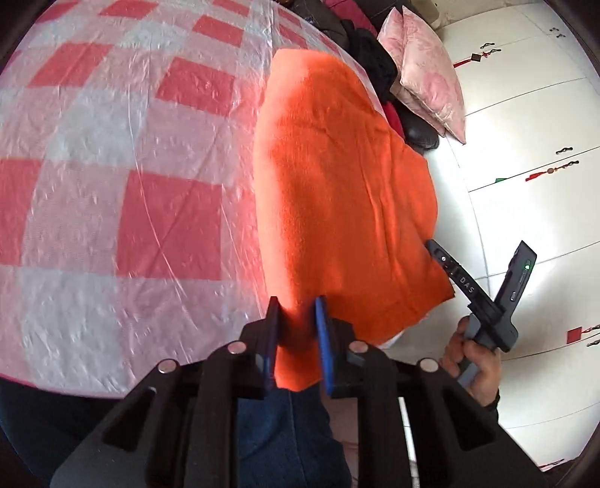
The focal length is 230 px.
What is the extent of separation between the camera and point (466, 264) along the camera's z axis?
86.2 centimetres

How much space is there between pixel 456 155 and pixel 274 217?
1.204m

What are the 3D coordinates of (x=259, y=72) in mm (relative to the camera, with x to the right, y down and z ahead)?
(-38, -170, 176)

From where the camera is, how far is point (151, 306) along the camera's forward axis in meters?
0.092

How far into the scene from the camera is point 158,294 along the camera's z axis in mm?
96

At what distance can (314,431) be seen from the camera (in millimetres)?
185

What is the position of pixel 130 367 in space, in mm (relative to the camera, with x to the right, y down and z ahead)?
(-79, 56, 76)

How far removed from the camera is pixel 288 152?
0.417ft

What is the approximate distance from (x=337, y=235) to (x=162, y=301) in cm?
10.7

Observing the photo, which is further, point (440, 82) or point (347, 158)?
point (440, 82)

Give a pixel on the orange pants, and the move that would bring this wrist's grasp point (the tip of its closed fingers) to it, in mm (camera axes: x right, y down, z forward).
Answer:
[337,188], offset (27, -74, 20)

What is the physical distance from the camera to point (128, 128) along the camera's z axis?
9.5cm

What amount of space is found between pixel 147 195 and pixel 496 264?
3.832 ft

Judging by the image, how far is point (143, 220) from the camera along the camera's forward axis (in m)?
0.098

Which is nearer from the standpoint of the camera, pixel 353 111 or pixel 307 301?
pixel 307 301

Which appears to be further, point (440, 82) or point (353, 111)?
point (440, 82)

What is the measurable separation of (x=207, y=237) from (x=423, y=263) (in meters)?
0.225

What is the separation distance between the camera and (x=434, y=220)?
27.6cm

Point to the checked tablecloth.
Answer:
(131, 169)
